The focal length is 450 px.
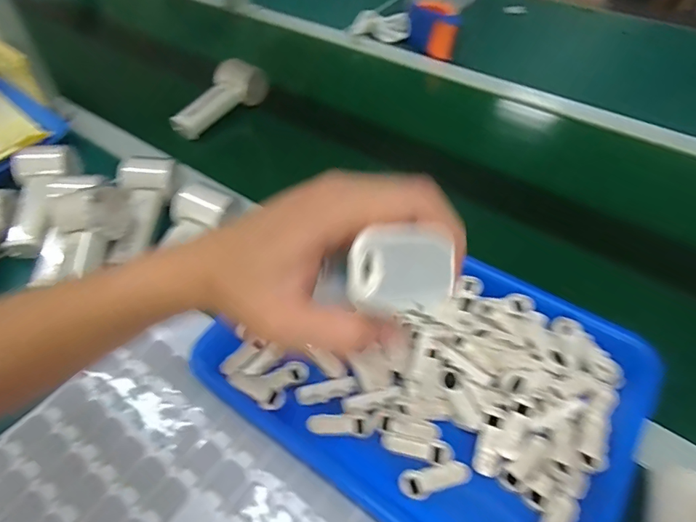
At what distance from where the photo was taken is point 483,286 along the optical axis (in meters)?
0.44

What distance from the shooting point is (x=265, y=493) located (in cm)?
34.1

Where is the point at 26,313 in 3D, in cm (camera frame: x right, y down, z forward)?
(-16.2, 2.7, 21.5)

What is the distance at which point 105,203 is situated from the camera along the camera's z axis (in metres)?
0.44

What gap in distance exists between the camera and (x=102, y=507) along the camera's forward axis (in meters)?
0.33

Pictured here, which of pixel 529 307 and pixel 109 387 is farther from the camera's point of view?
pixel 529 307

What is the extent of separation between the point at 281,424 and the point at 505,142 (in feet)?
2.15

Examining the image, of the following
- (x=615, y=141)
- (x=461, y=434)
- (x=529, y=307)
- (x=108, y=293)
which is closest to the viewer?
(x=108, y=293)

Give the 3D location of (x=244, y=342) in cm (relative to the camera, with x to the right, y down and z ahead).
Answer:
(-9.8, 7.6, 41.4)

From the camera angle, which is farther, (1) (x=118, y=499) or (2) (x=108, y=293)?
(1) (x=118, y=499)

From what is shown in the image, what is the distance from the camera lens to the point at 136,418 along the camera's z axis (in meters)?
0.38

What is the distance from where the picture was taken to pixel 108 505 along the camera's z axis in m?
0.33

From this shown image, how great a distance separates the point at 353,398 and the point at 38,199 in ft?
1.30

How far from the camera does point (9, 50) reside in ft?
2.15

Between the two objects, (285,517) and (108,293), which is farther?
(285,517)

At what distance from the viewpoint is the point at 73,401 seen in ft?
1.25

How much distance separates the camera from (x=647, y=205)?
72.7 centimetres

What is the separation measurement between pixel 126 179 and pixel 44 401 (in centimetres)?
24.9

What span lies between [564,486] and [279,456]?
0.21 m

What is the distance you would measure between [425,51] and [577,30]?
334mm

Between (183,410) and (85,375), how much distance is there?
0.11 metres

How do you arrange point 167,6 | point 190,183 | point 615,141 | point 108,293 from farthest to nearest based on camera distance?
1. point 167,6
2. point 615,141
3. point 190,183
4. point 108,293

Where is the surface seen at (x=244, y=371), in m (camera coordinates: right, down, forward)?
(-0.092, 0.097, 0.393)
